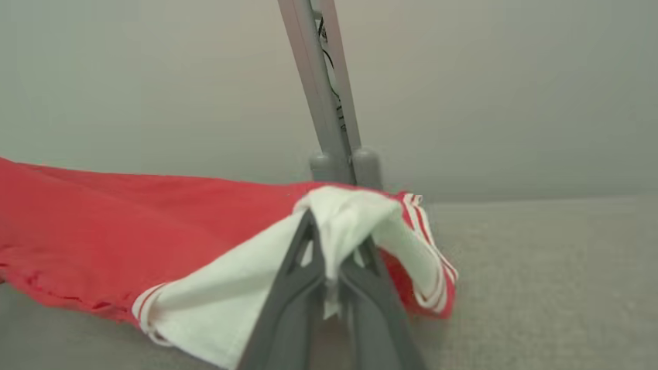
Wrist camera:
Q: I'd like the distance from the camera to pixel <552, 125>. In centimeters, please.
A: Somewhere near 49.8cm.
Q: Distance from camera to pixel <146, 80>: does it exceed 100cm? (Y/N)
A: N.
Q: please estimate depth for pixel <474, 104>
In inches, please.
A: Maybe 19.7in.
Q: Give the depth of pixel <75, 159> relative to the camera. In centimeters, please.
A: Roughly 71.3cm from the viewpoint.
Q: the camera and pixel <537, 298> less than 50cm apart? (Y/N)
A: Y.
